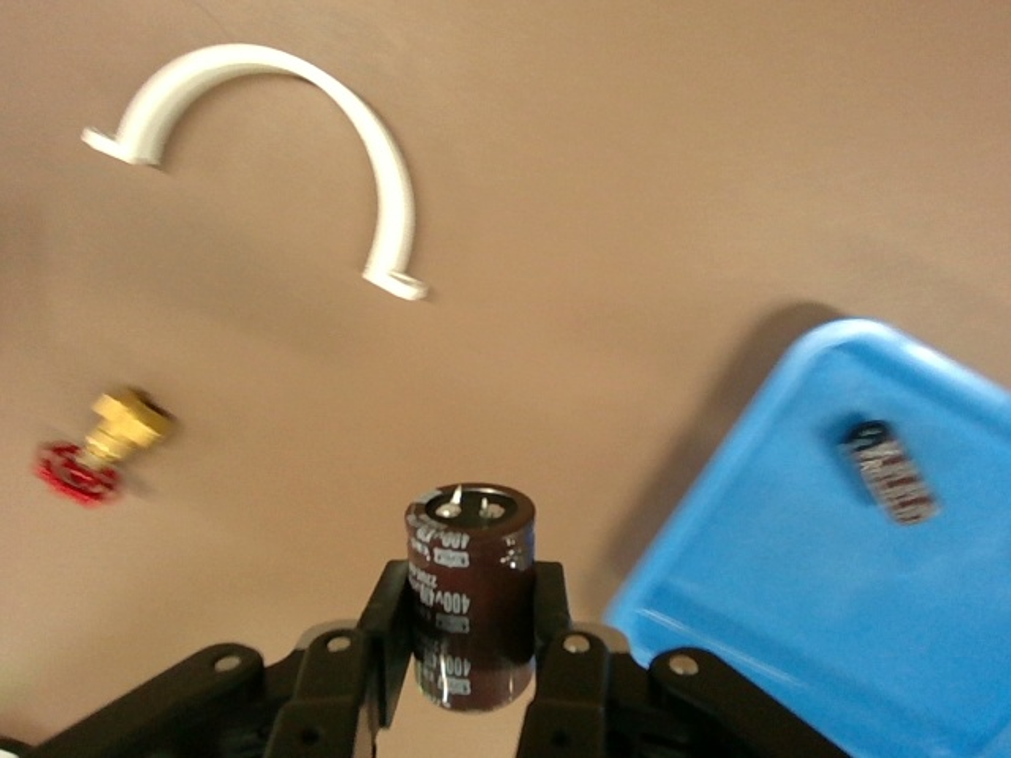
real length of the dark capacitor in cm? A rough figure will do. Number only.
5
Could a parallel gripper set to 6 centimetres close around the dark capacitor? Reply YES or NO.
YES
